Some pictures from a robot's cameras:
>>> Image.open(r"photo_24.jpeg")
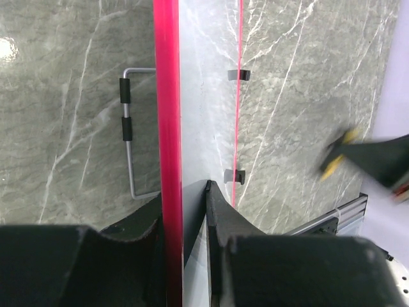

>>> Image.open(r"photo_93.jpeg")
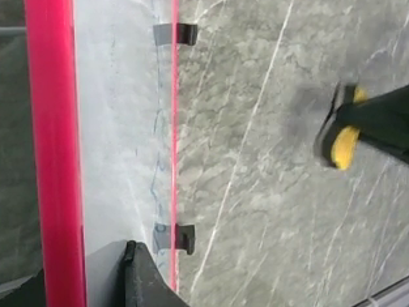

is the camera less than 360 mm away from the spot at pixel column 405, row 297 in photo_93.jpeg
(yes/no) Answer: no
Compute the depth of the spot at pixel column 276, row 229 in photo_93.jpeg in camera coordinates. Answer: 515 mm
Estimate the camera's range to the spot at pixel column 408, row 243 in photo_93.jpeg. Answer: 794 mm
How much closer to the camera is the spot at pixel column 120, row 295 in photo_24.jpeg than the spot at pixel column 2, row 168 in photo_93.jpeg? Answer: 230 mm
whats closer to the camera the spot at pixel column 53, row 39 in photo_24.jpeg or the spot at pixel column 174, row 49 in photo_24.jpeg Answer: the spot at pixel column 174, row 49 in photo_24.jpeg
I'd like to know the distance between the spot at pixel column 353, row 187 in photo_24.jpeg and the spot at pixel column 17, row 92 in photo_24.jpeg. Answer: 774 mm
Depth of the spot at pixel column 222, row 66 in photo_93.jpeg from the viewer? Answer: 415 mm
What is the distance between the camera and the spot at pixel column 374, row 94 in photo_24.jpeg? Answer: 636 mm
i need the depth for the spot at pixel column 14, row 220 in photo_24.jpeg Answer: 238 mm
